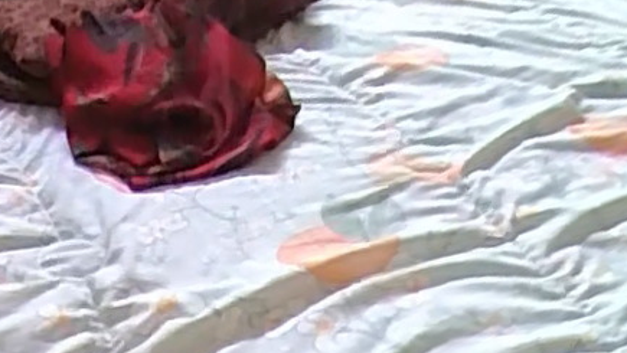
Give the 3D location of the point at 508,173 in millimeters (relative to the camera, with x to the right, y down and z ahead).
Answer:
(203, -3, 979)

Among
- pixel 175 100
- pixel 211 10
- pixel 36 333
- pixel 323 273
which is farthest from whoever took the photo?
pixel 211 10

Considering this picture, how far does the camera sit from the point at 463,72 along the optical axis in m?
1.13

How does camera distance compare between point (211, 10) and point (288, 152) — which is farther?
point (211, 10)

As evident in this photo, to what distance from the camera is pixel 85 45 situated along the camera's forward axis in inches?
39.46

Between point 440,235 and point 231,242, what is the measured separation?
200 millimetres

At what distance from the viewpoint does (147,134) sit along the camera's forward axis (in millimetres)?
973

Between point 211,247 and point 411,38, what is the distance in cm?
50.4

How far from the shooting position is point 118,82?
3.158 feet

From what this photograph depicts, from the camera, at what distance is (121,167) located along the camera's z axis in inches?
36.53

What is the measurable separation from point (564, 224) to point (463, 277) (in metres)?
0.14

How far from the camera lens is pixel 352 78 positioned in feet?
3.65

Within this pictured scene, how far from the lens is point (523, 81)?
113.7cm

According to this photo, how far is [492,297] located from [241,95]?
14.21 inches

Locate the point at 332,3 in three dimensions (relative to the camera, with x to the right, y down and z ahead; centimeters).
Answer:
(2.6, -24.4, 130.6)

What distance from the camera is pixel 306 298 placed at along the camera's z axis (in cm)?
80.3

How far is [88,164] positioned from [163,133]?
0.09 metres

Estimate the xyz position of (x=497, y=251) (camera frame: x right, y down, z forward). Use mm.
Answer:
(174, 71, 887)

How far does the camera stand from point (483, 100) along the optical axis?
3.584 ft

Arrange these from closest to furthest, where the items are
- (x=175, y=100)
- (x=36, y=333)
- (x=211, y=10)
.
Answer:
(x=36, y=333) → (x=175, y=100) → (x=211, y=10)

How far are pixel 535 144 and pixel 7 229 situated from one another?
21.98 inches

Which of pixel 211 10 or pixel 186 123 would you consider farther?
pixel 211 10
